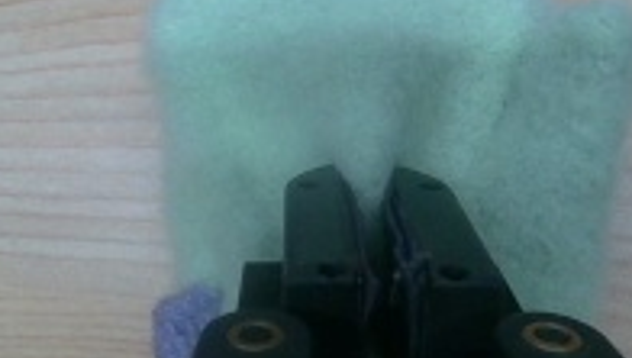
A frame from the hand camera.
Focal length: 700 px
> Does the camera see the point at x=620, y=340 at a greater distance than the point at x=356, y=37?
yes
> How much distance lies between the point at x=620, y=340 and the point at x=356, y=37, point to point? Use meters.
Looks like 0.065 m.
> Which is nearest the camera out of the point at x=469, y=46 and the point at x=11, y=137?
The point at x=469, y=46 is the nearer one.
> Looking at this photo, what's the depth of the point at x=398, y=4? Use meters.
Somewhere near 0.088 m.
